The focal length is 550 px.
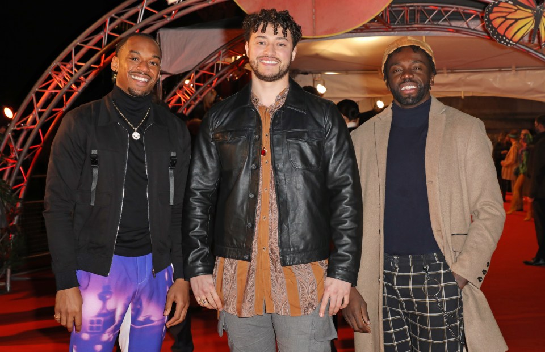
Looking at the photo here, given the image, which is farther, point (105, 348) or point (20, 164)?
point (20, 164)

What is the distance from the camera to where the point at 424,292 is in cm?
261

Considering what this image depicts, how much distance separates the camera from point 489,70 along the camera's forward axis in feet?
37.0

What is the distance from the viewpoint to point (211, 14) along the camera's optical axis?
18.1m

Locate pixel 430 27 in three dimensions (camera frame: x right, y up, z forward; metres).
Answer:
(2.42, 2.29, 8.50)

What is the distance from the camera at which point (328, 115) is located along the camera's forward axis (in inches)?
97.0

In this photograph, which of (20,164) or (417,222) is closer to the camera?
(417,222)

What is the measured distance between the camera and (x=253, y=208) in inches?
95.0

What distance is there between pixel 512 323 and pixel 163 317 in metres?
4.10

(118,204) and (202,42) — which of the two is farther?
(202,42)

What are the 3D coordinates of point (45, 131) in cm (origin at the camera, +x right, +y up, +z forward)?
(-493, 97, 1198)

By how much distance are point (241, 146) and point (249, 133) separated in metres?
0.07

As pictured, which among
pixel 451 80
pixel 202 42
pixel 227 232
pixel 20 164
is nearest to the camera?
pixel 227 232

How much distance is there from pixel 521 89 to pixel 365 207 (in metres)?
9.67

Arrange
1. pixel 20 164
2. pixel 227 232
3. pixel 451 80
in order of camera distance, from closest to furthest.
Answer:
pixel 227 232, pixel 20 164, pixel 451 80

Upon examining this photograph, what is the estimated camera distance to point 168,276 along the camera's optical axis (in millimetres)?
2773

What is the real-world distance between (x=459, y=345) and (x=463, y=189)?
0.75m

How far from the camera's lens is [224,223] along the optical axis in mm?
2465

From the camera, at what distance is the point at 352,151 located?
8.13ft

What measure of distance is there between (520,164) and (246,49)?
1214cm

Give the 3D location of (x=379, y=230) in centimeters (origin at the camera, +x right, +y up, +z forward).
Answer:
(53, -27, 272)

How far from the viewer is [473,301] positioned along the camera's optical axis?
260cm

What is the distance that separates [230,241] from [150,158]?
2.06 feet
